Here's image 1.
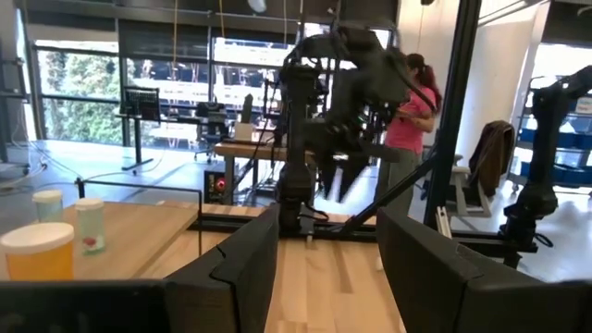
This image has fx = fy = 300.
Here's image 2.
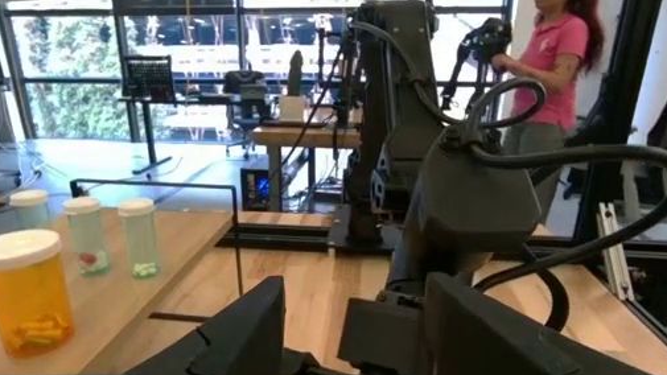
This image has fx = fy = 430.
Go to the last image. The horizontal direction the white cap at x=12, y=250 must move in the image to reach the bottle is right.
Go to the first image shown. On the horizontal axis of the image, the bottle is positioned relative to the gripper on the left.
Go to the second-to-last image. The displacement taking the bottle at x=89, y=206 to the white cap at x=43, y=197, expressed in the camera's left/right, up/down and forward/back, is 59mm to the left, 9mm up and 10mm forward.
